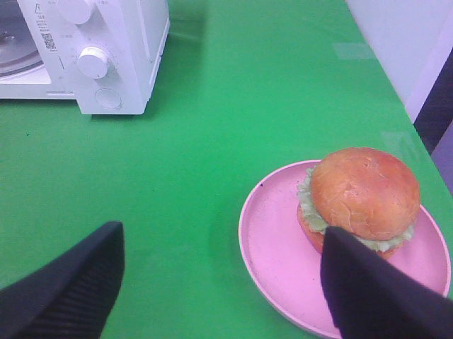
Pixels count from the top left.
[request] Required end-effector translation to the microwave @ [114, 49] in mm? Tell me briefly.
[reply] 132 mm to the left, 38 mm up and 361 mm forward, gripper frame.
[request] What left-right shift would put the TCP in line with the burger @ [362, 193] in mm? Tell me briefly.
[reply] Looks like 125 mm to the right.
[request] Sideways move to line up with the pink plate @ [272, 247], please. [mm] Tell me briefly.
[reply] Around 54 mm to the right.
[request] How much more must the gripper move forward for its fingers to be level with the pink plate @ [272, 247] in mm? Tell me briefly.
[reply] Around 220 mm forward.
